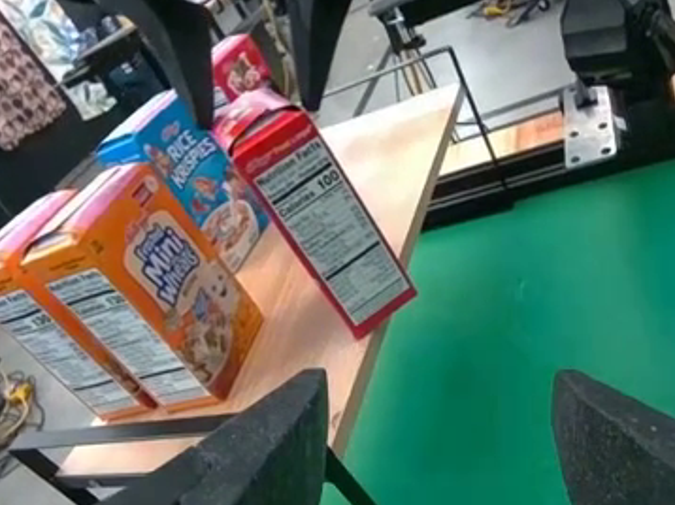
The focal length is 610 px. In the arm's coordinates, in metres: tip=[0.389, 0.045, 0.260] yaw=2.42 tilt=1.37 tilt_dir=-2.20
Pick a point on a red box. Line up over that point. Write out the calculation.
Red box: pixel (264, 132)
Spot straight below the gripper: below the image
Error right in the image ≈ -0.064 m
Error up in the image ≈ 0.185 m
Image right, in the arm's axes = (cos(yaw), sin(yaw)) = (cos(2.42), sin(2.42)) = (-0.751, 0.661)
Image up, in the arm's axes = (-sin(yaw), cos(yaw)) = (-0.661, -0.751)
Move = error right × image right + error up × image up = -0.064 × (-0.751, 0.661) + 0.185 × (-0.661, -0.751) = (-0.074, -0.181) m
Target = tip + move = (0.389, 0.045) + (-0.074, -0.181) = (0.315, -0.136) m
Distance to move = √((-0.074)² + (-0.181)²) = 0.196 m
Lined up before moving (within 0.02 m)? 0.196 ≥ 0.02, so no
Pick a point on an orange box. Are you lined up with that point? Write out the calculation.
Orange box: pixel (123, 257)
Spot straight below the gripper: below the image
Error right in the image ≈ -0.157 m
Error up in the image ≈ 0.177 m
Image right, in the arm's axes = (cos(yaw), sin(yaw)) = (cos(2.42), sin(2.42)) = (-0.751, 0.661)
Image up, in the arm's axes = (-sin(yaw), cos(yaw)) = (-0.661, -0.751)
Move = error right × image right + error up × image up = -0.157 × (-0.751, 0.661) + 0.177 × (-0.661, -0.751) = (0.001, -0.237) m
Target = tip + move = (0.389, 0.045) + (0.001, -0.237) = (0.390, -0.192) m
Distance to move = √(0.001² + (-0.237)²) = 0.237 m
Lined up (within 0.02 m)? 0.237 ≥ 0.02, so no
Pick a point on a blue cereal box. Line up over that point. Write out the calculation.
Blue cereal box: pixel (161, 140)
Spot straight below the gripper: below the image
Error right in the image ≈ -0.175 m
Error up in the image ≈ 0.322 m
Image right, in the arm's axes = (cos(yaw), sin(yaw)) = (cos(2.42), sin(2.42)) = (-0.751, 0.661)
Image up, in the arm's axes = (-sin(yaw), cos(yaw)) = (-0.661, -0.751)
Move = error right × image right + error up × image up = -0.175 × (-0.751, 0.661) + 0.322 × (-0.661, -0.751) = (-0.081, -0.357) m
Target = tip + move = (0.389, 0.045) + (-0.081, -0.357) = (0.308, -0.312) m
Distance to move = √((-0.081)² + (-0.357)²) = 0.366 m
Lined up before moving (within 0.02 m)? 0.366 ≥ 0.02, so no
